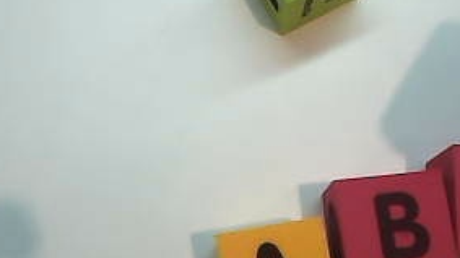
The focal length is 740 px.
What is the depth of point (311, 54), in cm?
41.6
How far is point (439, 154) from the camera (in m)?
0.37
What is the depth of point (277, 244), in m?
0.34
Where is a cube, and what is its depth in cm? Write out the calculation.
Pixel: (392, 237)
Opposite edges: (329, 237), (450, 224)
Apparent size = √((450 − 329)² + (237 − 224)²) = 122 px
Actual size ≈ 5.5 cm
Depth = focal length × actual size / apparent size = 740 × 5.5 / 122 = 33.4 cm
